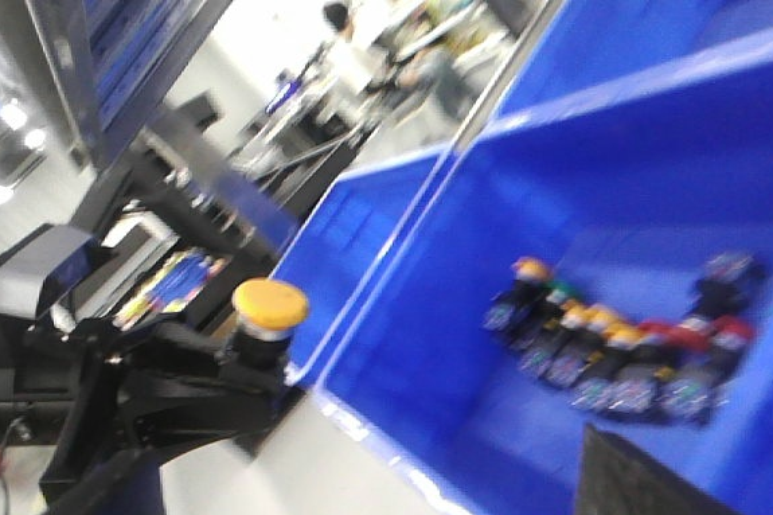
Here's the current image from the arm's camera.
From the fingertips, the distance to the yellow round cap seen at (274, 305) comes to 21.5 centimeters.
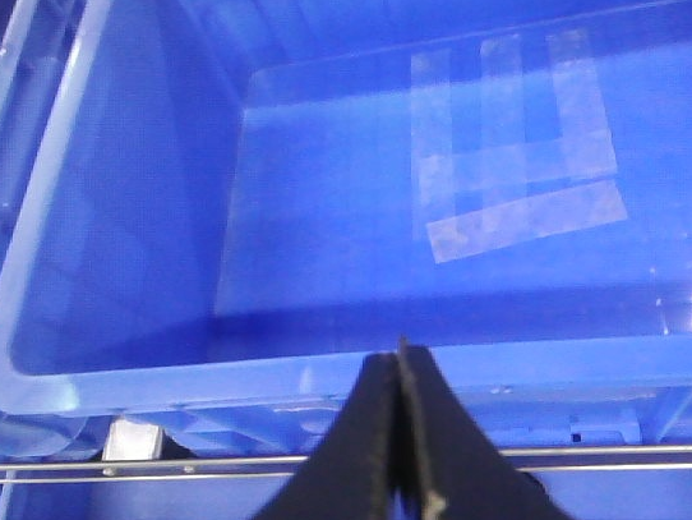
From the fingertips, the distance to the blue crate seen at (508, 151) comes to 34.6 centimeters.
